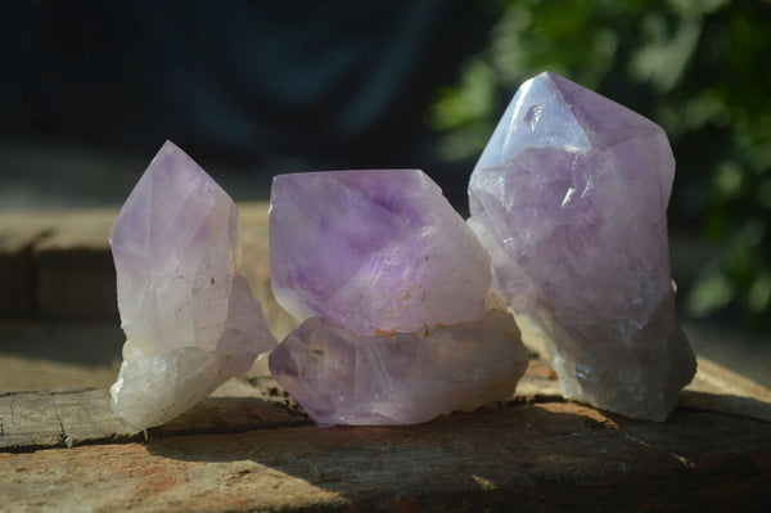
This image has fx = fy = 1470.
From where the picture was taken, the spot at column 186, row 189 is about 332 millimetres away.
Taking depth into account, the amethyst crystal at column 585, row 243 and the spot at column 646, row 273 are 16 millimetres apart.
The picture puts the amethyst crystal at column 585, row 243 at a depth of 340 millimetres.
